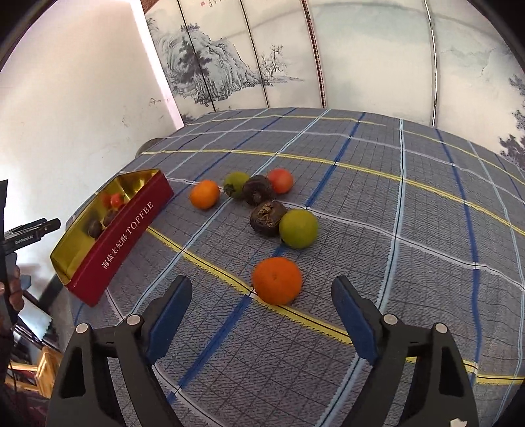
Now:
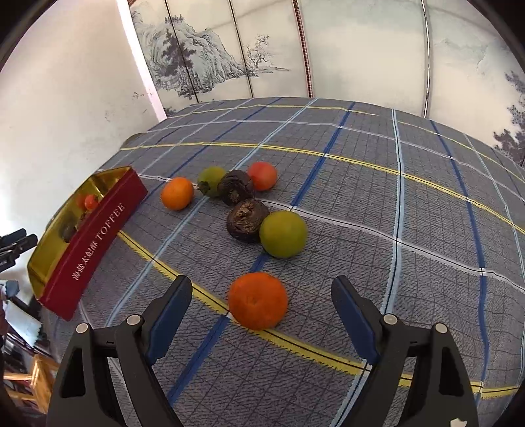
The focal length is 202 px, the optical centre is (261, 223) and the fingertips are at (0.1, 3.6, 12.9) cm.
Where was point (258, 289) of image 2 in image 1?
[277, 273]
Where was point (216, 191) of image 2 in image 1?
[241, 193]
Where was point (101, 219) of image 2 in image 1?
[131, 216]
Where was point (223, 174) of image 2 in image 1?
[246, 178]
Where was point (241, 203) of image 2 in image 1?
[263, 203]
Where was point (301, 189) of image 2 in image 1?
[314, 193]
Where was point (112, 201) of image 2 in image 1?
[141, 200]
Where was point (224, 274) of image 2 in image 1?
[248, 261]
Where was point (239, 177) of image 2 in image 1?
[261, 181]
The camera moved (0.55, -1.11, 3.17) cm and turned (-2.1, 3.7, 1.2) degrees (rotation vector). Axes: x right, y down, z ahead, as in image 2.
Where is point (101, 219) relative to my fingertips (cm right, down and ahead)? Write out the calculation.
In image 1: (131, 216)
Lens distortion: too large to triangulate
Estimated depth ≈ 19.6 cm
Right of the camera ≈ -20.2 cm
Down from the camera ≈ -0.5 cm
Offset = (right, down, depth) - fingertips = (-20.2, -0.5, 19.6) - (0.1, 3.6, 12.9) = (-20.3, -4.1, 6.7) cm
Between the fingers? no
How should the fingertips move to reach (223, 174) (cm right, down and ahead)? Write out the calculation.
In image 1: (246, 178)
Lens distortion: small
Without the rotation = (246, 178) rotated by (2.1, -3.7, -1.2) degrees = (232, 170)
Parallax in x = 232 - 223 = 9 px, too small to triangulate
Estimated depth ≈ 20.9 cm
Right of the camera ≈ -4.1 cm
Down from the camera ≈ -5.3 cm
Offset = (right, down, depth) - fingertips = (-4.1, -5.3, 20.9) - (0.1, 3.6, 12.9) = (-4.2, -8.9, 8.0) cm
Between the fingers? no
